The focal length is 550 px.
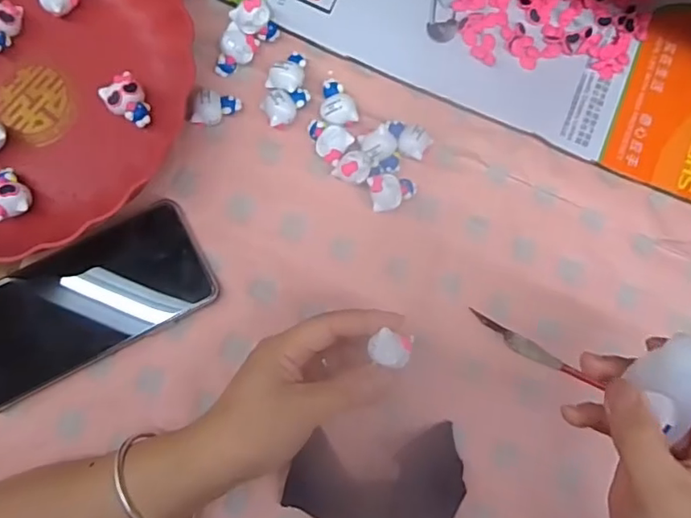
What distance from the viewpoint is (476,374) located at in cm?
38.8

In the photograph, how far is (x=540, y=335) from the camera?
1.271 ft

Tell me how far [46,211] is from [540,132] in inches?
13.83

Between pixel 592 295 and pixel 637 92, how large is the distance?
154mm

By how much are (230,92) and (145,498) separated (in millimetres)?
268

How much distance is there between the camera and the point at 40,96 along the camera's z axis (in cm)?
37.6

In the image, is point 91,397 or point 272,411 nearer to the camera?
point 272,411

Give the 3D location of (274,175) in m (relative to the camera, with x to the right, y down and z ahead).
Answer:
(-0.051, -0.060, 0.392)

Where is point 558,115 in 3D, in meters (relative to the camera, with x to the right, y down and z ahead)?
(0.154, -0.104, 0.404)

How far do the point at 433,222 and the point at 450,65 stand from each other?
11.6 cm

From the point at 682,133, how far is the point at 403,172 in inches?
8.25

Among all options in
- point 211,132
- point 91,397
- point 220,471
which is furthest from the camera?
point 211,132

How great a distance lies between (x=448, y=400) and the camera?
0.383 m

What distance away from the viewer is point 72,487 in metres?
0.303

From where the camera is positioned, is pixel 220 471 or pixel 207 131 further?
pixel 207 131

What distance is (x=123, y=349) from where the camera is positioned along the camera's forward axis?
35.5 cm

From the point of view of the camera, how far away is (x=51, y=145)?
370mm

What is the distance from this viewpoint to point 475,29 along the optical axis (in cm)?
40.5

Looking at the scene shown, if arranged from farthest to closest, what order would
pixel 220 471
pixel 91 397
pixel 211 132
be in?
pixel 211 132 > pixel 91 397 > pixel 220 471

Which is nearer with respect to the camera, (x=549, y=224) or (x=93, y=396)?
(x=93, y=396)

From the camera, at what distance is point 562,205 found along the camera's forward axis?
404 millimetres

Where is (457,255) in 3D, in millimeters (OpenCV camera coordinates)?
(79, -3, 391)

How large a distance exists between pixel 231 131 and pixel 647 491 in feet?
1.063
